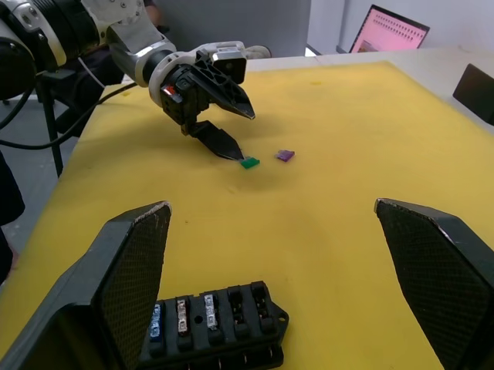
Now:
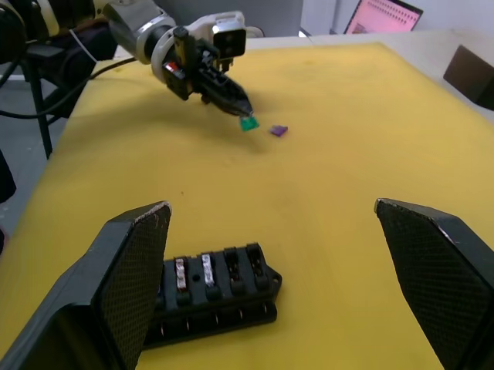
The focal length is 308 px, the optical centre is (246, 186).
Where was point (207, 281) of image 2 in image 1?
[209, 324]
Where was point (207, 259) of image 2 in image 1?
[210, 300]
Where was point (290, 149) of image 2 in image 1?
[297, 174]
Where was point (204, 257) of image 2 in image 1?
[207, 297]
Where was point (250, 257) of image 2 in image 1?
[255, 297]
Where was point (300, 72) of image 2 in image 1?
[306, 93]
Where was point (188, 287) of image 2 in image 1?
[190, 330]
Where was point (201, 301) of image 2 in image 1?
[203, 346]
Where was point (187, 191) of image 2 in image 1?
[191, 220]
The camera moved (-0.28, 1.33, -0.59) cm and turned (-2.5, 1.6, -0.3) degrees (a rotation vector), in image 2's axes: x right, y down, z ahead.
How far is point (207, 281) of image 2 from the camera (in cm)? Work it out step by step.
In image 1: (209, 324)
Lens distortion: small
Without the rotation = (209, 324) rotated by (2.5, -1.6, 0.3) degrees = (200, 308)
Shift in y = 308 - 281 = 27 px
Pixels from centre = 308 - 186 = 122 px
Depth = (focal length * move down - pixels from centre * move ahead) / shift = (308 * 1.33 - 122 * (-0.59)) / 27 = (409.64 - (-71.98)) / 27 = 481.62 / 27 = 17.8 cm
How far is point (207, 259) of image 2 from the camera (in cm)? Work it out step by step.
In image 1: (210, 300)
Lens distortion: small
Without the rotation = (210, 300) rotated by (2.5, -1.6, 0.3) degrees = (201, 285)
Shift in y = 285 - 259 = 26 px
Pixels from centre = 285 - 186 = 99 px
Depth = (focal length * move down - pixels from centre * move ahead) / shift = (308 * 1.33 - 99 * (-0.59)) / 26 = (409.64 - (-58.41)) / 26 = 468.05 / 26 = 18.0 cm
